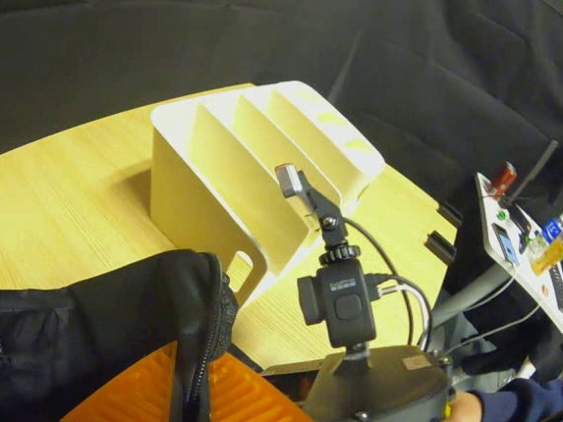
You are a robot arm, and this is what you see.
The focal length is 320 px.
What distance is the spot at pixel (x=359, y=44) from the camera at? Answer in inches. Round it. Digits only.

38

I need to know: is the spot at pixel (x=71, y=18) over 5.1 in from the camera? Yes or no?

yes

How far is the spot at pixel (x=226, y=30) from me, looking through this camera? Answer in inches. Round it. Digits only.

24

Depth estimate for the spot at pixel (x=77, y=113), please. Answer in inches. Round it. Digits only.

20

How much distance separates the camera from the spot at pixel (x=198, y=3)? Answer in inches. Round it. Digits only.

19

Please tell me the depth of the spot at pixel (x=57, y=59) as seen from the camera. Answer in inches. Round it. Digits only.

14

Please report the distance between the lens and the spot at pixel (x=398, y=342). Answer in inches. Round it. Digits only.

18

Give me the direct distance from the spot at pixel (x=198, y=3) to the spot at pixel (x=77, y=113). Answer in inches. Round it. Digits only.

14

